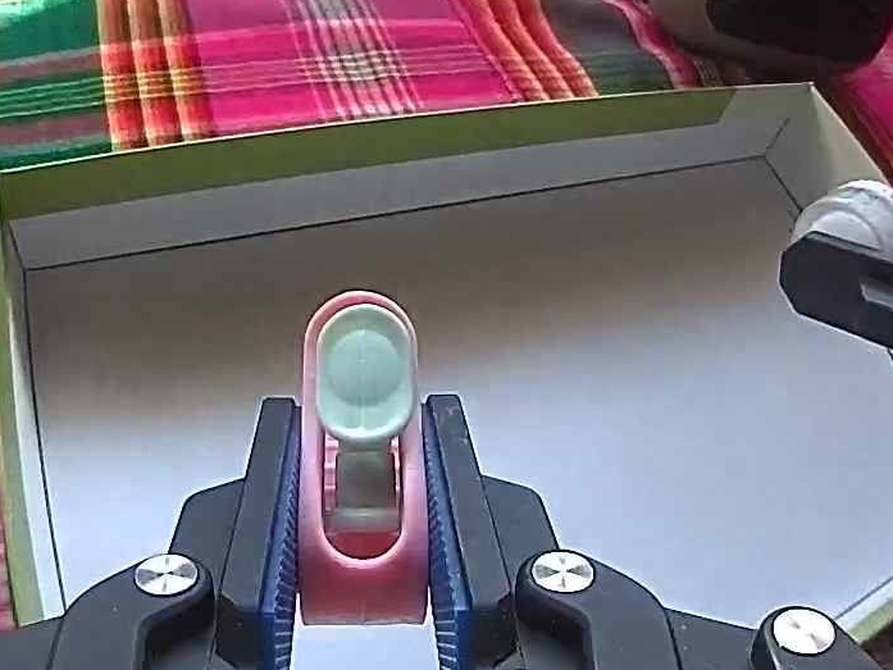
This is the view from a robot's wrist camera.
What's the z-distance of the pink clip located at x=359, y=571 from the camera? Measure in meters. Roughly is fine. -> Approximately 0.10 m.
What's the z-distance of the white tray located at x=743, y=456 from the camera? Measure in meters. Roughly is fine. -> Approximately 0.18 m.
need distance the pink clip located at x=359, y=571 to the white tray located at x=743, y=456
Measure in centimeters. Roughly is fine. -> Approximately 13 cm.
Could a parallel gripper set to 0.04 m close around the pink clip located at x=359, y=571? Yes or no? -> Yes.
